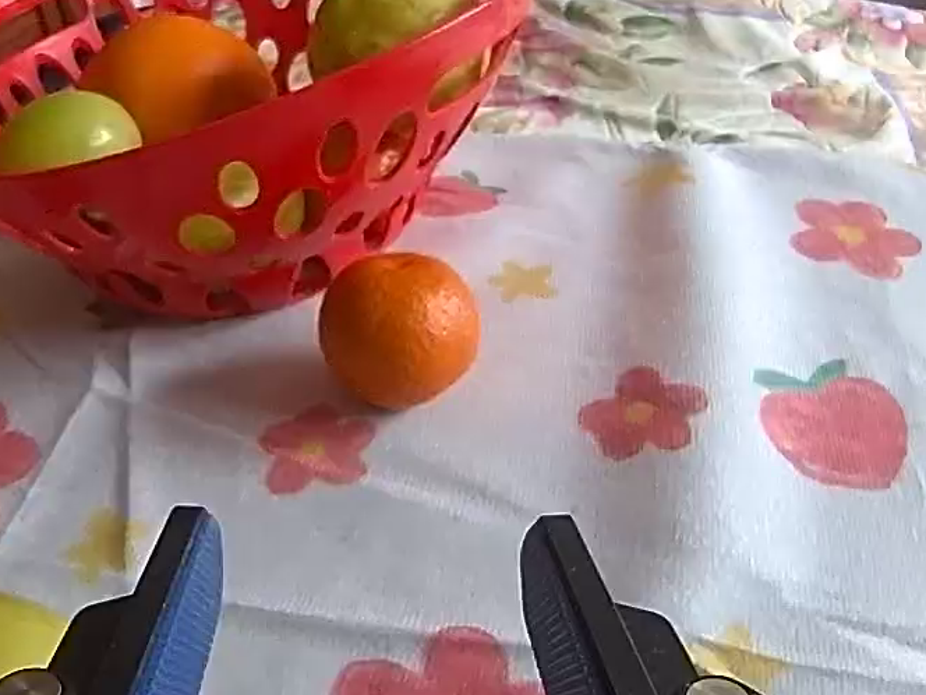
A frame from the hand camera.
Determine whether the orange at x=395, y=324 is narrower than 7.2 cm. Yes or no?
Yes
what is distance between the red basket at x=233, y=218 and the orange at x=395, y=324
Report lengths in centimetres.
5.2
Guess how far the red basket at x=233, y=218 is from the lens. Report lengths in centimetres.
23.0
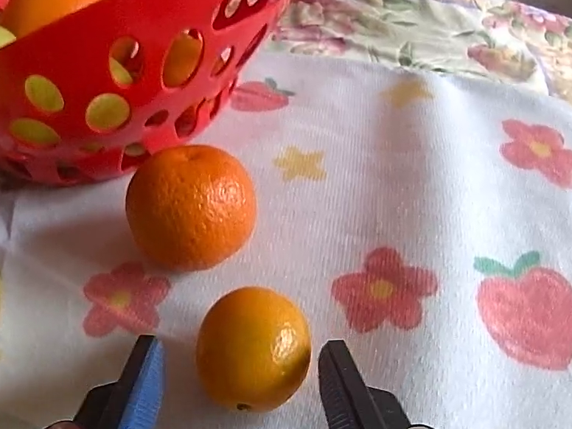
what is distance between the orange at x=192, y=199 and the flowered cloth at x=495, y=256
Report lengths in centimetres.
11.6
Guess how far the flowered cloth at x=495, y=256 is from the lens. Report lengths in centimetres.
15.6
